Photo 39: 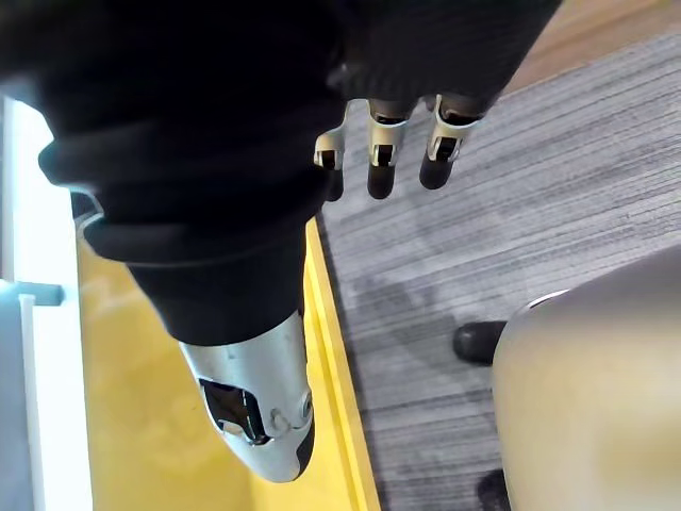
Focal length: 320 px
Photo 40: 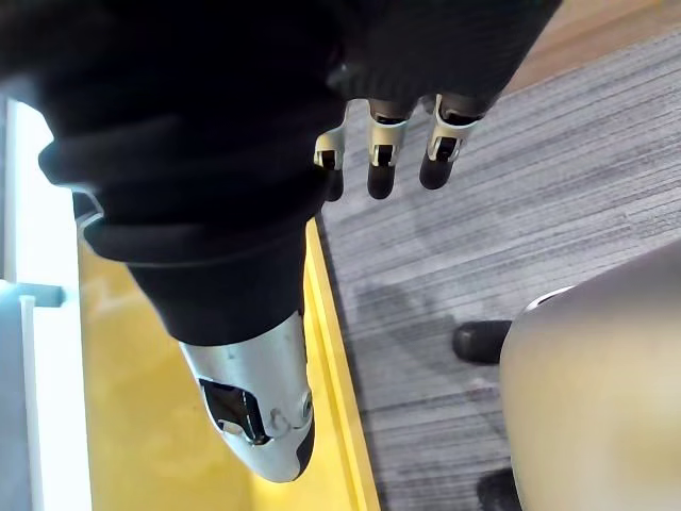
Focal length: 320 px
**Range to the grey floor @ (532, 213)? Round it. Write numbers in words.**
Twenty-two inches.

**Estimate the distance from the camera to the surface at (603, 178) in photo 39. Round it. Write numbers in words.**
Twenty-one inches.

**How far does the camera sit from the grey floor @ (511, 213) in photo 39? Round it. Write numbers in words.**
Twenty-three inches.

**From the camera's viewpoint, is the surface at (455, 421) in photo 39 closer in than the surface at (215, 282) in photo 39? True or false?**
False.

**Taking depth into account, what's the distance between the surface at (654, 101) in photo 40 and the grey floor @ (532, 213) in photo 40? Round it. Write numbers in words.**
Eleven inches.

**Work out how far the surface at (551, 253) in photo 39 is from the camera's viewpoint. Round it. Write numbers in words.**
Twenty-two inches.

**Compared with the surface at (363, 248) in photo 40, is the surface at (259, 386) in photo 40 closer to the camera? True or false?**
True.

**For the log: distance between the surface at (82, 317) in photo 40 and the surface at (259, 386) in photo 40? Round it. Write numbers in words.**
Twenty-eight inches.

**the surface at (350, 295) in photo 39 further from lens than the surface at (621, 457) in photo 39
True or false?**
True.

